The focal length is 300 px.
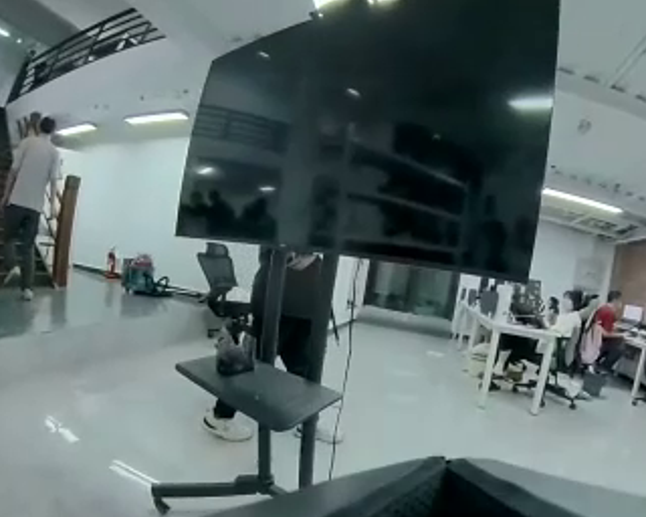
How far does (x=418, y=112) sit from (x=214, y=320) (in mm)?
3438

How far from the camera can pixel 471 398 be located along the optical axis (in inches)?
88.94

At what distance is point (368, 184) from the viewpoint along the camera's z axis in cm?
69.5

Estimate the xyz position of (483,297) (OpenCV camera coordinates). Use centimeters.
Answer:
(157.1, 36.5, 273.1)

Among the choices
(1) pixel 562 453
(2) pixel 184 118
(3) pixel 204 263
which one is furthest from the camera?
(2) pixel 184 118

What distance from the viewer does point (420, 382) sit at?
8.613ft

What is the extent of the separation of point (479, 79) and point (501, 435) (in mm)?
2086

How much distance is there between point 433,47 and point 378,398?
7.290 feet

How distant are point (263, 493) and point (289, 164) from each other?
1.139m

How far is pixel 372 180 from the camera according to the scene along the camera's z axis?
68.9 centimetres

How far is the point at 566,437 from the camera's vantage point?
147.2 centimetres

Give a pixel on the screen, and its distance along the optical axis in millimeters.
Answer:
(388, 126), 677 millimeters

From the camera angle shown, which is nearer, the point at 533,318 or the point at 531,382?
the point at 533,318

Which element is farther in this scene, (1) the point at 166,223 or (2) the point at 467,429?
(1) the point at 166,223

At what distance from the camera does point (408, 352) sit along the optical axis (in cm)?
377.7

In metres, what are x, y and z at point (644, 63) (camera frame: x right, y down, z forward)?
(2.012, -1.563, 1.219)

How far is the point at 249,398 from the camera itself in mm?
739

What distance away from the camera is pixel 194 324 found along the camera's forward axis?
3.405 metres
